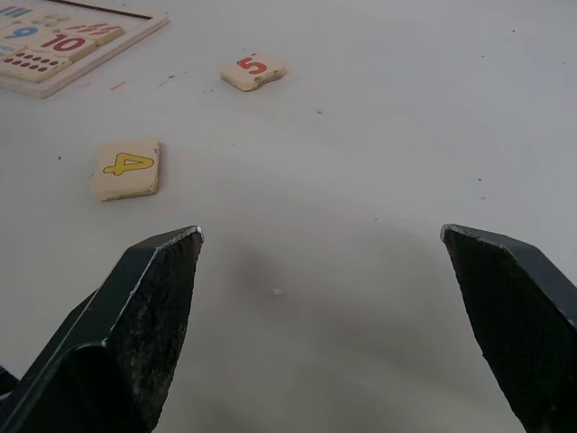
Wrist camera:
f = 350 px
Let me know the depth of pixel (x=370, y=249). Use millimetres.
~130 mm
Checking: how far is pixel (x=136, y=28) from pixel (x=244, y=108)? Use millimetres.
~134 mm
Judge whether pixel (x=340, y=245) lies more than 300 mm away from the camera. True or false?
false
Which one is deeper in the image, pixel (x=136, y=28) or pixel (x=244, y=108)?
pixel (x=136, y=28)
